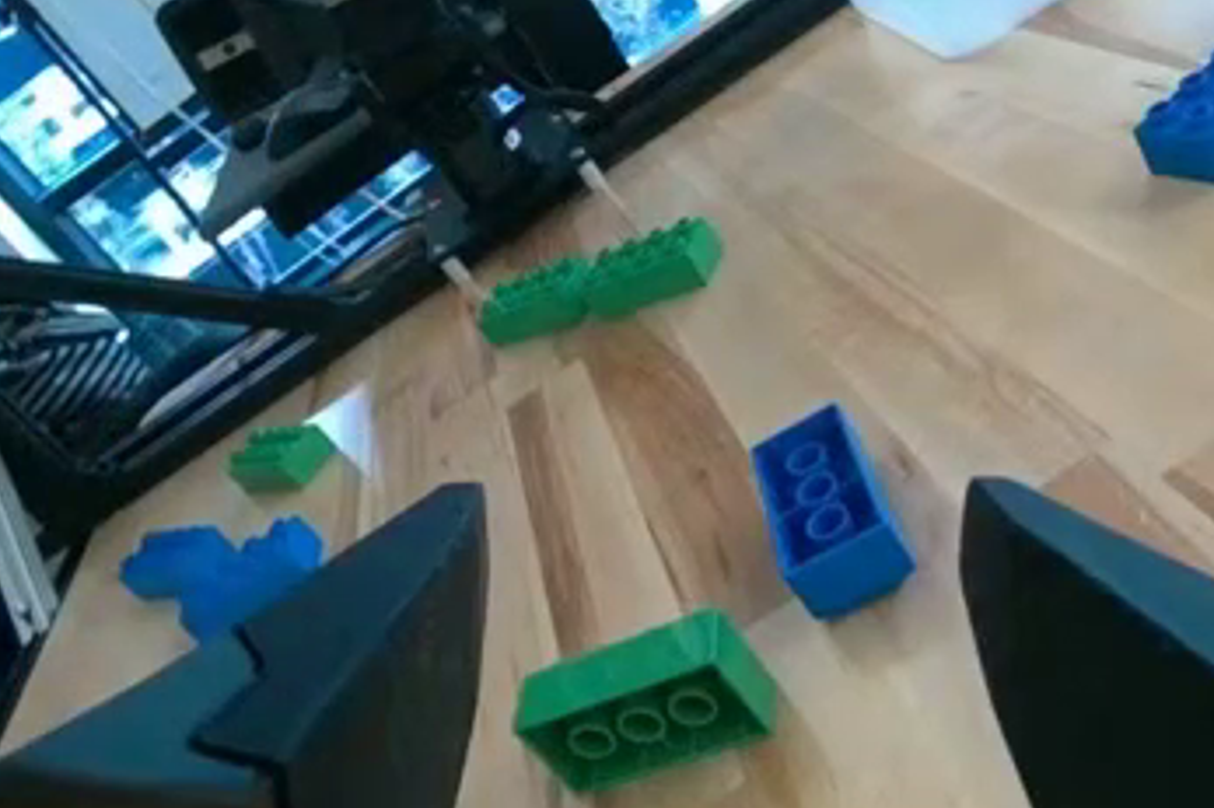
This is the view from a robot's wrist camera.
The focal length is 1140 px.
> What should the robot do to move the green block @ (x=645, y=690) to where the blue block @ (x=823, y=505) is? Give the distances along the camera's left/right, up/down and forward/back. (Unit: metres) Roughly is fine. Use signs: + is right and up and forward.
(0.05, 0.04, 0.03)
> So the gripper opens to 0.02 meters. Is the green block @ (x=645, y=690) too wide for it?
Yes
